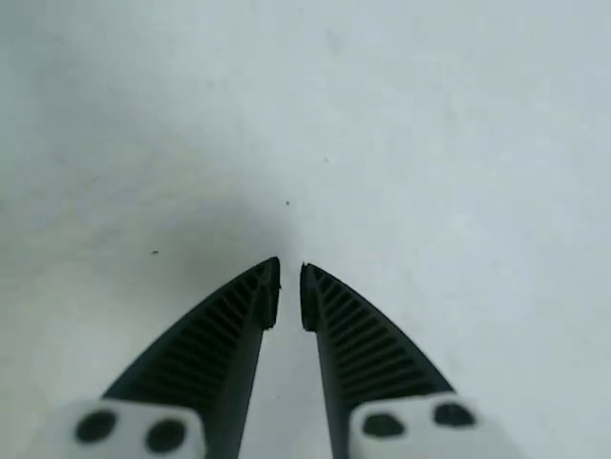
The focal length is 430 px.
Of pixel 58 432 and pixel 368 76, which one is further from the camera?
pixel 368 76

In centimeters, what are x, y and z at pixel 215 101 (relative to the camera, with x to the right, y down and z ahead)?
(-2.9, -3.8, 12.8)

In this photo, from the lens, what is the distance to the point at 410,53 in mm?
125

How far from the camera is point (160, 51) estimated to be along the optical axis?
0.123 meters

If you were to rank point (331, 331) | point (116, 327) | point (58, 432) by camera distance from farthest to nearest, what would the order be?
point (116, 327) → point (331, 331) → point (58, 432)

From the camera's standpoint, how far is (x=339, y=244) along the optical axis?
14.6cm

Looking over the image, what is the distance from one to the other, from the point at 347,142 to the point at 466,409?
83 millimetres

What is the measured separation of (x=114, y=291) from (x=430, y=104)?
12.1 cm

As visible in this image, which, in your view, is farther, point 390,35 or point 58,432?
point 390,35

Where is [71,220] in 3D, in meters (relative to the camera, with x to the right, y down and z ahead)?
(-0.078, -0.003, 0.140)

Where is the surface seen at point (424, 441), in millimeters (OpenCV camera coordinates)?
(19, 36, 73)

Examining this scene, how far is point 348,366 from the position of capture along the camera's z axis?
9.5 cm

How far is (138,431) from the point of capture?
0.073 m

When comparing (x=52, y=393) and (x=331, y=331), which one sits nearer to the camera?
(x=331, y=331)

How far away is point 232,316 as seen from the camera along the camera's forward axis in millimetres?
109

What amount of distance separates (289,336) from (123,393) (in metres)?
0.079

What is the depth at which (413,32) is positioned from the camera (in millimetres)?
124

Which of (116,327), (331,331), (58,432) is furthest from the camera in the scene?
(116,327)

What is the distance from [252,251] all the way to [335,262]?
0.029 meters

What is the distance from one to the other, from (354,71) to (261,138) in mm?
34

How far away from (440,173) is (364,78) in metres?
0.039

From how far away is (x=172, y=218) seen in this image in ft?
0.460

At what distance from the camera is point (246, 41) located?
12.3cm
